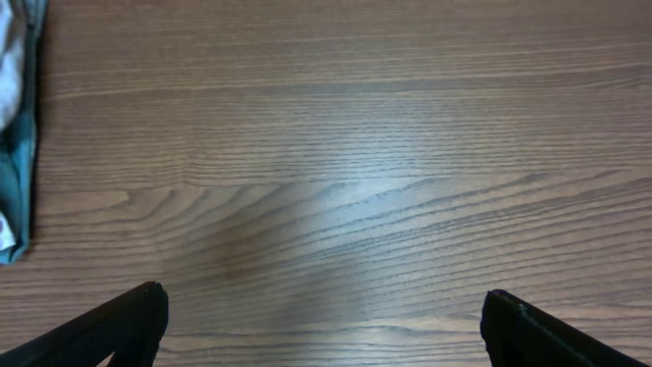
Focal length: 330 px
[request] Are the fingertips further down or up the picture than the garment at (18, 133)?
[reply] In the picture, the fingertips appear further down.
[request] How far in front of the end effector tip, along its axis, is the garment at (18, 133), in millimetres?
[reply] Approx. 186 millimetres.
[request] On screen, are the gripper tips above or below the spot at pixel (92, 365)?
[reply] In the photo, the gripper tips are above the spot at pixel (92, 365).
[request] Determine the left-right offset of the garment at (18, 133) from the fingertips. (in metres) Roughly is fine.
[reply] 0.25 metres to the left, more or less.
